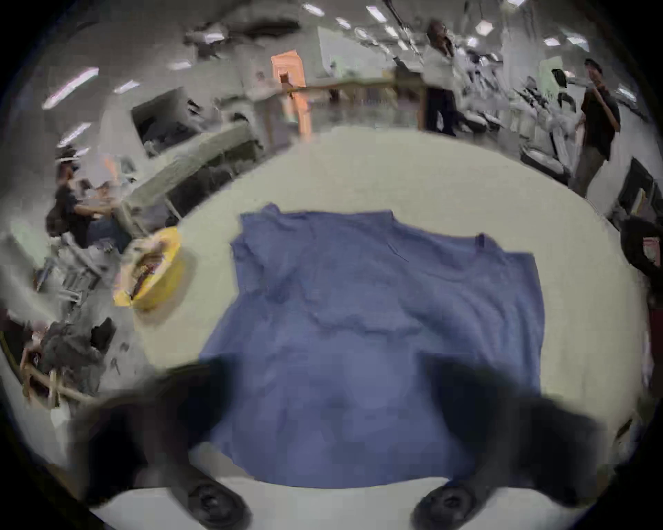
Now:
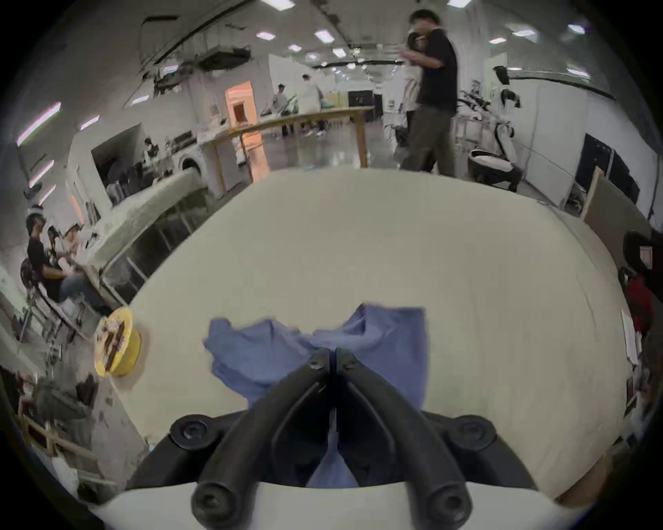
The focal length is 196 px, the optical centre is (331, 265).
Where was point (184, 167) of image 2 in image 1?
[235, 120]
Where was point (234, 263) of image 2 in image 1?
[318, 192]
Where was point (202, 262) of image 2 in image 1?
[272, 191]
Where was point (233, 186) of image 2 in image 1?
[280, 145]
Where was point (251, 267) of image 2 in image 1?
[342, 196]
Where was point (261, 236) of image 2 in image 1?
[347, 172]
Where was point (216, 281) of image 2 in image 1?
[296, 207]
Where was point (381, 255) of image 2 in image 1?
[483, 207]
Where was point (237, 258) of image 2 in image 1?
[320, 188]
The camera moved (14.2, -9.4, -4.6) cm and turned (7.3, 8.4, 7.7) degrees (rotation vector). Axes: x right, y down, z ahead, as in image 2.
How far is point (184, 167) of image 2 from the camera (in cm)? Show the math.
Match in image 1: (235, 120)
Lens distortion: too large to triangulate
Depth ≈ 174.6 cm
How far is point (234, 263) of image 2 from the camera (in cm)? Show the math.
Match in image 1: (318, 192)
Lens distortion: too large to triangulate
Depth ≈ 47.0 cm
